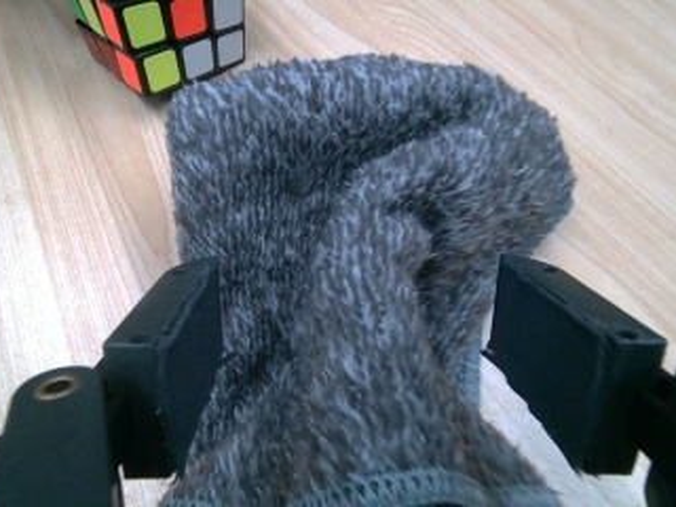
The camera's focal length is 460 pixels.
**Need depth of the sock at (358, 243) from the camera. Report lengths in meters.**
Somewhere near 0.104 m.

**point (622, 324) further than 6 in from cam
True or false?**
false

